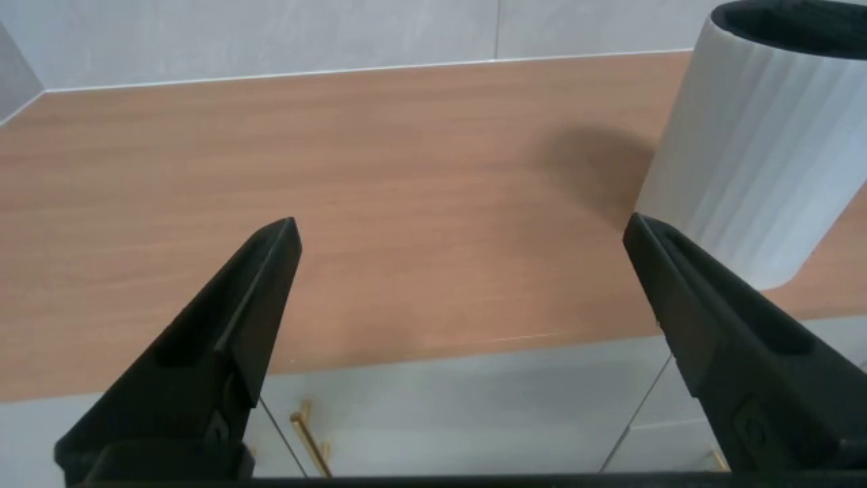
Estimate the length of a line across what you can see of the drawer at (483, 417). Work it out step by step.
Physical size ≈ 37.9 cm
Edges: (288, 438), (638, 402)
Apparent size = sqrt((638 - 288)^2 + (438 - 402)^2) = 352 px
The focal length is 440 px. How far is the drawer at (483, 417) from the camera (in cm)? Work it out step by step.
Distance from the camera = focal length * physical size / apparent size = 440 * 37.9 / 352 = 47.4 cm
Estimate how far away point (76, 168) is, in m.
0.548
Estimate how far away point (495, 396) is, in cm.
42.1
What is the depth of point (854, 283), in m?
0.385
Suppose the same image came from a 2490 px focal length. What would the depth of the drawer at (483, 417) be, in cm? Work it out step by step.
Distance from the camera = focal length * physical size / apparent size = 2490 * 37.9 / 352 = 268.1 cm
